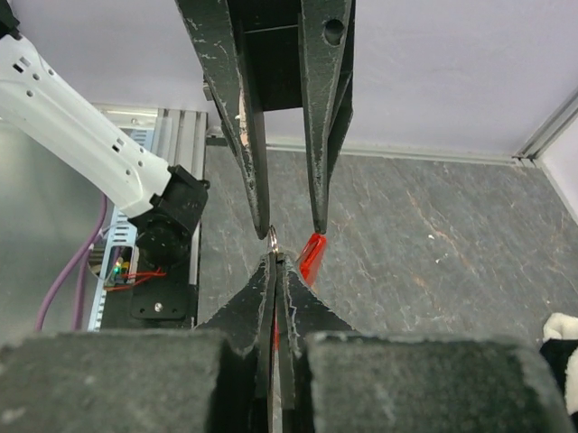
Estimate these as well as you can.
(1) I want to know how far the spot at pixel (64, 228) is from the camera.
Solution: 21.3in
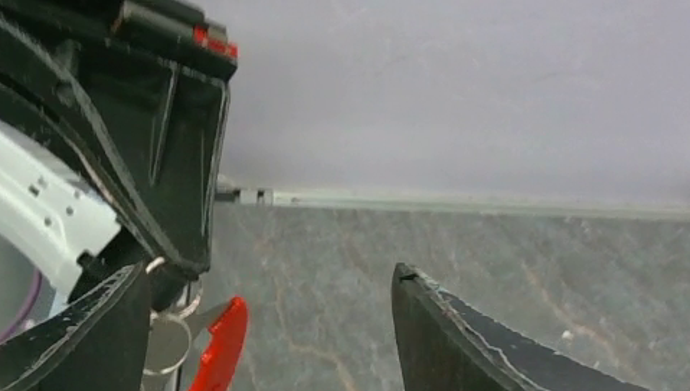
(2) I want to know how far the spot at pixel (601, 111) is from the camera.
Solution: 31.5in
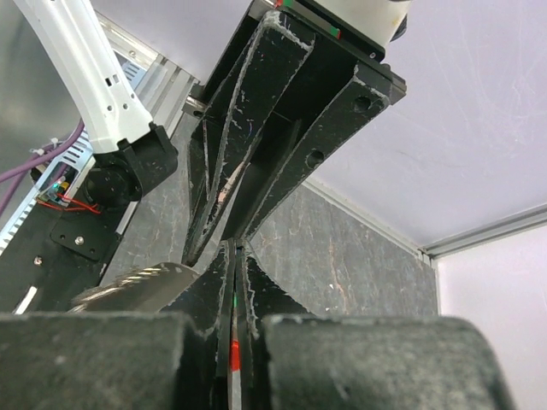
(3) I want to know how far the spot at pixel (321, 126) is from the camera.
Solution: 6.7in
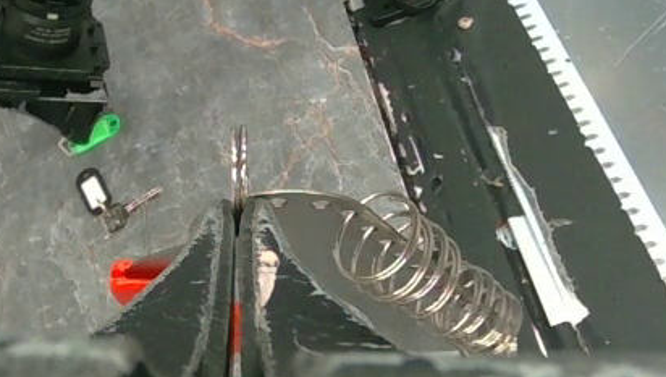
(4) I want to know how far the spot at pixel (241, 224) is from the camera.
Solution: 5.2in
